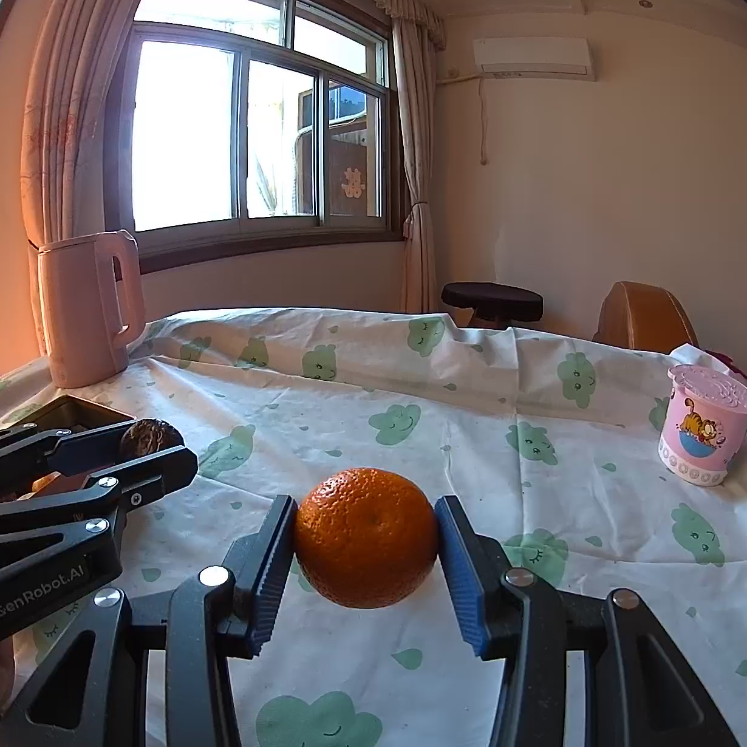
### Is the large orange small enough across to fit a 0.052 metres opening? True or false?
True

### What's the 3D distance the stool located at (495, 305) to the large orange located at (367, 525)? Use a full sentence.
The Euclidean distance from the stool located at (495, 305) to the large orange located at (367, 525) measures 1.996 metres.

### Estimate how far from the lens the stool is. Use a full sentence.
Measured from the camera, the stool is 1.871 metres away.

